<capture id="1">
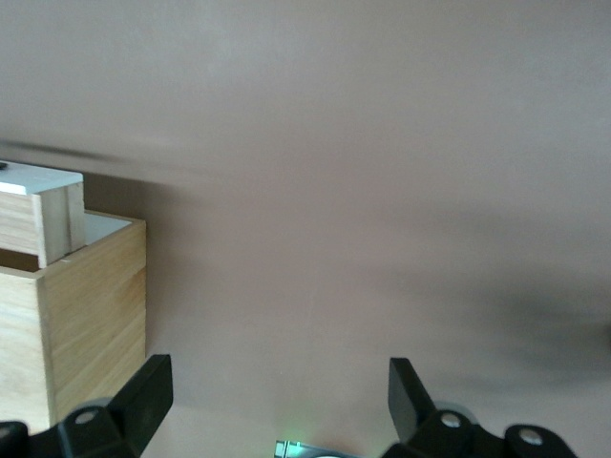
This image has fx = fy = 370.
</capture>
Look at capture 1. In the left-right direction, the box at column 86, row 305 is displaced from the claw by 0.253 m to the left.
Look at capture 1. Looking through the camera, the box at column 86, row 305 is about 0.442 m away.
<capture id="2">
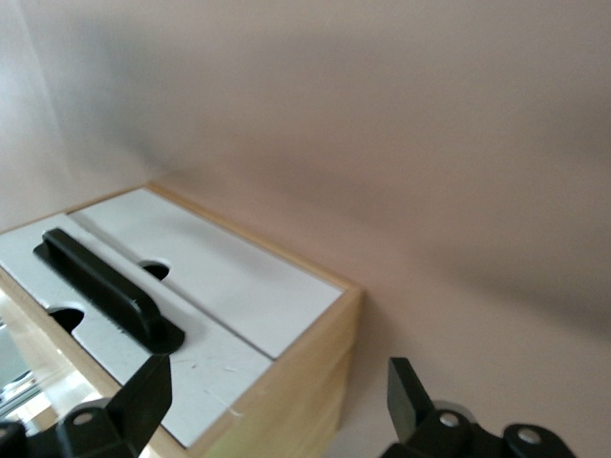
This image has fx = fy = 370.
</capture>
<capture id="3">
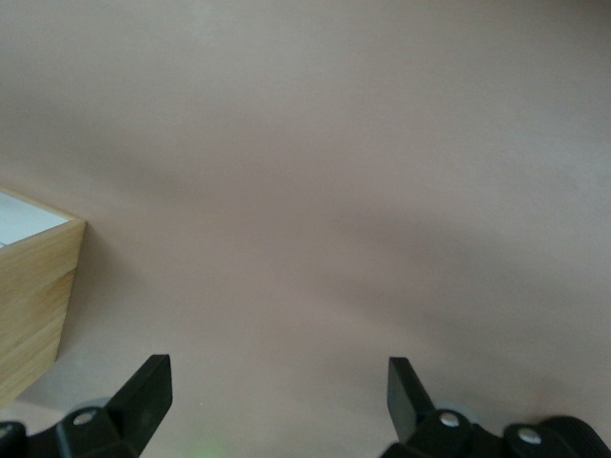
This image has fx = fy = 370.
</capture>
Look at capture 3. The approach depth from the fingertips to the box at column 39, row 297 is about 0.293 m.
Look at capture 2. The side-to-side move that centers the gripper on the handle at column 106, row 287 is 0.147 m to the left.
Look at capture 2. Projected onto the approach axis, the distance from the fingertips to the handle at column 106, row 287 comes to 0.129 m.
